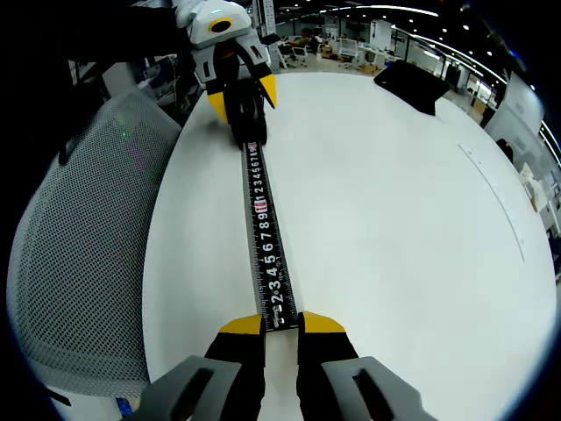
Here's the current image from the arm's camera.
Question: Which is the more distant of the spot at pixel (160, 246) and the spot at pixel (303, 110)?
a) the spot at pixel (303, 110)
b) the spot at pixel (160, 246)
Answer: a

Question: Looking at this photo, what's the depth of the spot at pixel (354, 307)?
a) 46 cm
b) 86 cm
c) 24 cm
d) 13 cm
Answer: d

Question: Relative to the camera, is the spot at pixel (342, 83) farther off than the spot at pixel (302, 134)?
a) Yes
b) No
Answer: a

Question: what is distance of the spot at pixel (149, 106) to the camera
a) 35 cm
b) 24 cm
Answer: b

Question: How far does the camera sit from the spot at pixel (228, 296)?
a) 2 cm
b) 3 cm
c) 7 cm
d) 14 cm
Answer: d

Question: Estimate, in the real 3D scene, the distance from the spot at pixel (228, 296) to the spot at pixel (342, 83).
a) 19 cm
b) 31 cm
c) 87 cm
d) 52 cm
Answer: d

